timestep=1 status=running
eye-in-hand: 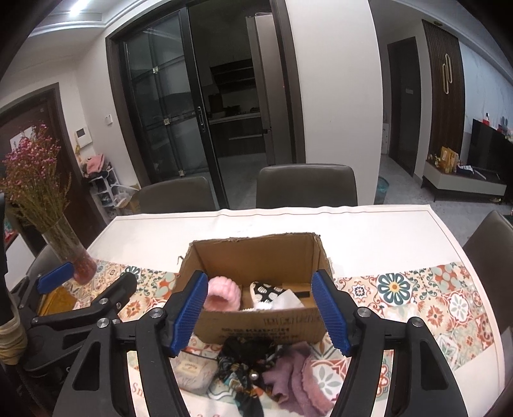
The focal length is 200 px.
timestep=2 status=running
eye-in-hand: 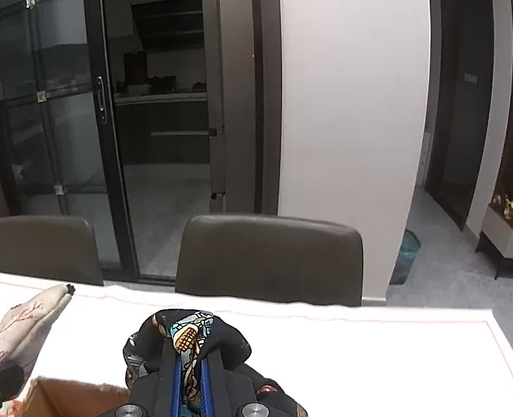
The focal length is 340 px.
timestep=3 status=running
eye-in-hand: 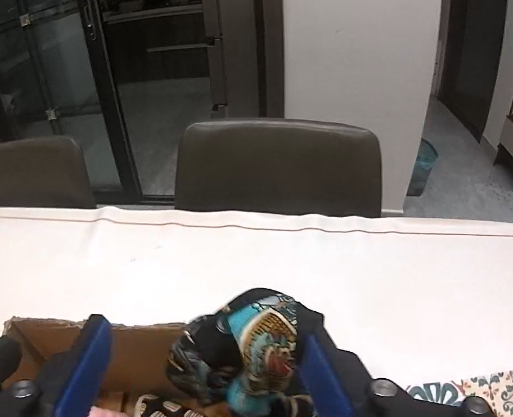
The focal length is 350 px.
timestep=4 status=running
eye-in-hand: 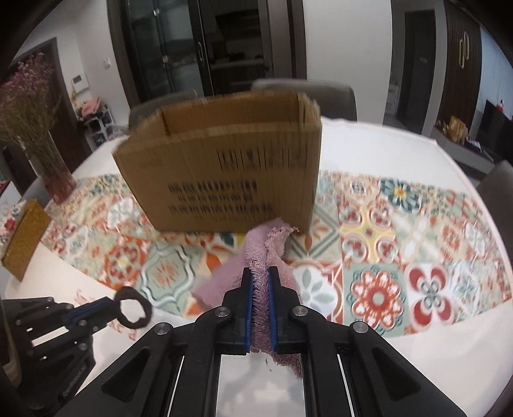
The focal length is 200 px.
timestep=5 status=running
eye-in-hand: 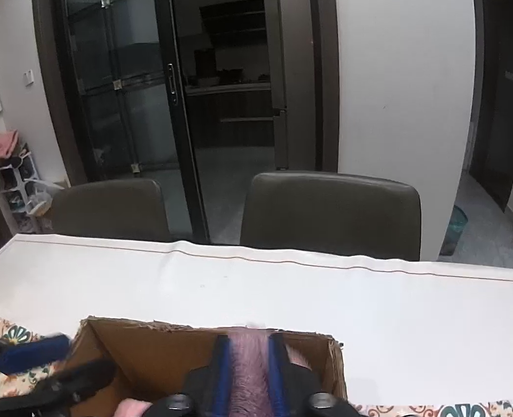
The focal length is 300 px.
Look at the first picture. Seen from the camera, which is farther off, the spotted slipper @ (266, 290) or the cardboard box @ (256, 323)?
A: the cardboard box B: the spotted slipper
B
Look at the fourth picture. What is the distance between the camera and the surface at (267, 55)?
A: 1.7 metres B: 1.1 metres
B
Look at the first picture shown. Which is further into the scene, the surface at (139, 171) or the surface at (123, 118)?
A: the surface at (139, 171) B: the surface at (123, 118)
A
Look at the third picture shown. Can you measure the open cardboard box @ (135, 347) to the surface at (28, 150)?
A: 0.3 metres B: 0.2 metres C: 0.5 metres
C
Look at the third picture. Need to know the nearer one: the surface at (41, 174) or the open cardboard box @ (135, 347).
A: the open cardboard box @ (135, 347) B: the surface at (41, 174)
A
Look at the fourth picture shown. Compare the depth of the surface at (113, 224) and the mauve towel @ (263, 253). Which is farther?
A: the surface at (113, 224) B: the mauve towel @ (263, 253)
A
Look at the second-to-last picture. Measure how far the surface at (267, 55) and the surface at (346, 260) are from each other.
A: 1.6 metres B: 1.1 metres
A
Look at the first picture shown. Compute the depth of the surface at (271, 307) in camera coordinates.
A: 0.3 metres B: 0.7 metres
A
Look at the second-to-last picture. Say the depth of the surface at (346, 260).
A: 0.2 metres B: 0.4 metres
A
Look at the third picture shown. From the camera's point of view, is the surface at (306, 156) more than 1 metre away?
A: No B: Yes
A
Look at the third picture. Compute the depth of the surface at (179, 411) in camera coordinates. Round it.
0.3 metres
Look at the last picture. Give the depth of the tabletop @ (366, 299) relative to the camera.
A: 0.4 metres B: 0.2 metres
A
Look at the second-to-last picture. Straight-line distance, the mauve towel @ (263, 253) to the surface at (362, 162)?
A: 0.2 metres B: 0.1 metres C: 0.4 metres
C
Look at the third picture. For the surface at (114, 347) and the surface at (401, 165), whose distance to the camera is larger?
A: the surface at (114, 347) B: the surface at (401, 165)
B
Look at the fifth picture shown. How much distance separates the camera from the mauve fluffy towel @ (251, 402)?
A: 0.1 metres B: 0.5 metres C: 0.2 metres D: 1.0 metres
A
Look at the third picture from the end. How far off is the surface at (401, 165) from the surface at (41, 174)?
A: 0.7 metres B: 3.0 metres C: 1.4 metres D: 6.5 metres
C
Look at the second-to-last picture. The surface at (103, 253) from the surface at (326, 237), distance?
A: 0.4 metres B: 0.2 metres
A
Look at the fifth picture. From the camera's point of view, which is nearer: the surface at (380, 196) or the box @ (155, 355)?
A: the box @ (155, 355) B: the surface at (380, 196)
A
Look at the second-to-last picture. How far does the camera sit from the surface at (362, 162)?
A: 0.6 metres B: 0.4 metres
B
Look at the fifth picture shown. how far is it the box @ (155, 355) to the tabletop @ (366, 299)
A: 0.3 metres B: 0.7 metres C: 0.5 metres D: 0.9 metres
A
